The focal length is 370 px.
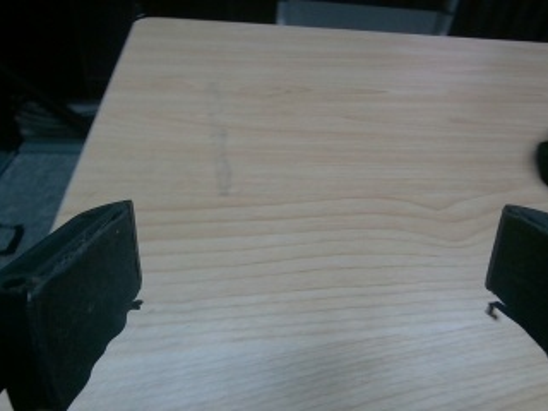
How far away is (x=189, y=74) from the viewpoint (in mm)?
317

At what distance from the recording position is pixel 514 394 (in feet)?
0.434

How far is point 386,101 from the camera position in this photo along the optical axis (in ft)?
1.043

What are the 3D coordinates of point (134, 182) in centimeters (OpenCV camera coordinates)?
(-7.5, -1.3, 20.1)

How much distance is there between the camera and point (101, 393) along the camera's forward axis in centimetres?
11.8

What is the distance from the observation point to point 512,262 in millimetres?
83

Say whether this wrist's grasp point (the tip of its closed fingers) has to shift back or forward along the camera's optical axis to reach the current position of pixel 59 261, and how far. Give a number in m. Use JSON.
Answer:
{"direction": "back", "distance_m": 0.050}

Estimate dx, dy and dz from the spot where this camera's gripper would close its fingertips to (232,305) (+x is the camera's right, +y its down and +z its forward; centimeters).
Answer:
(-2.8, 3.4, 3.6)

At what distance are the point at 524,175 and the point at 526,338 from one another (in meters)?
0.140

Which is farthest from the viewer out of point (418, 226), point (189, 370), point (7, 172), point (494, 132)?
point (7, 172)

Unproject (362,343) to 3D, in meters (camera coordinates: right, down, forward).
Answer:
(0.034, 0.053, 0.142)

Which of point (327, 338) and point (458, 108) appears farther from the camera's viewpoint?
point (458, 108)

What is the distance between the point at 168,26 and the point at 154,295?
1.190 ft

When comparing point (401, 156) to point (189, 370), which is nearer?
point (189, 370)

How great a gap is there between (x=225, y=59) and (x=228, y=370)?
0.303m

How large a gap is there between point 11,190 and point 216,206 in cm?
106.3

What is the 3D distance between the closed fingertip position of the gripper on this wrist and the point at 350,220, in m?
0.089

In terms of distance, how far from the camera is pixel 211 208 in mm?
192

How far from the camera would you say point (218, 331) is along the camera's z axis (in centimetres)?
13.9

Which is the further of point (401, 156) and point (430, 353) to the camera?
point (401, 156)

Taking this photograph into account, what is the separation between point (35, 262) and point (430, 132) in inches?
11.08

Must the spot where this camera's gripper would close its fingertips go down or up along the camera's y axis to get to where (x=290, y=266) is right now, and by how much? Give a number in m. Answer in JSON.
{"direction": "down", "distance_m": 0.021}

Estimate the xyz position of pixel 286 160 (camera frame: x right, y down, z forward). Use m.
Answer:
(0.008, -0.029, 0.234)

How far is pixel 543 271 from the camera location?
0.248 feet

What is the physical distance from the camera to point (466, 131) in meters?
0.292

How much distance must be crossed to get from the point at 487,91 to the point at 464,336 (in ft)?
0.998

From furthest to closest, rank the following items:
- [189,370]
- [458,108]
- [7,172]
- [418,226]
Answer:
[7,172], [458,108], [418,226], [189,370]
